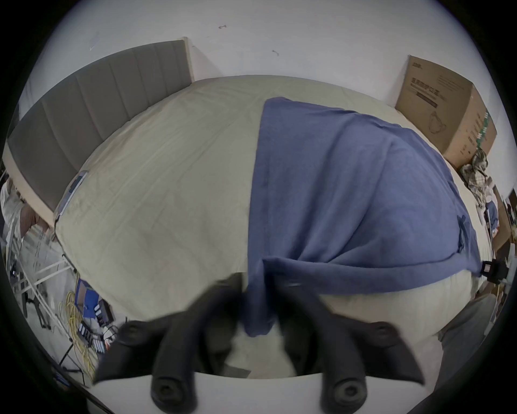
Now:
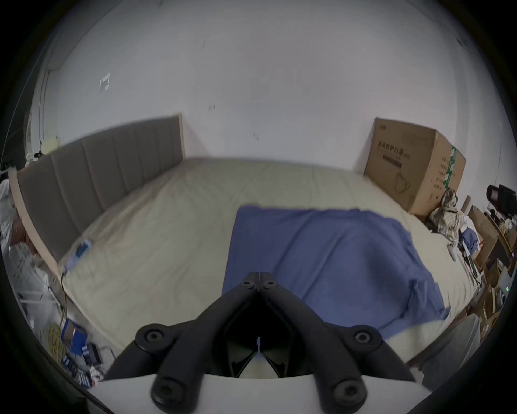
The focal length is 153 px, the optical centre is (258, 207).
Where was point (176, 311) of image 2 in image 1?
[178, 215]
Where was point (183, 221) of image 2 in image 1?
[196, 117]
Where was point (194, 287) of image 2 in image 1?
[210, 177]
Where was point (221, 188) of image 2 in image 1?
[241, 91]
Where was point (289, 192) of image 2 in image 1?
[322, 98]
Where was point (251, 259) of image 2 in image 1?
[292, 143]
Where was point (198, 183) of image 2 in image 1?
[212, 90]
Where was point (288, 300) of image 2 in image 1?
on the gripper
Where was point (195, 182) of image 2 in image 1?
[209, 90]
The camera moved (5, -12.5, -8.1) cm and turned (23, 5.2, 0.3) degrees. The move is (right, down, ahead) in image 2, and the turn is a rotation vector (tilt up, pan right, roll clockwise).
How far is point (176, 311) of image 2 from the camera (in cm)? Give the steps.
Same point in image 1: (178, 215)
Lens distortion: too large to triangulate
Estimated depth ≈ 21.6 cm
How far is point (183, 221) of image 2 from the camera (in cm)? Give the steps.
Same point in image 1: (196, 117)
Lens distortion: too large to triangulate
Estimated depth ≈ 43.6 cm
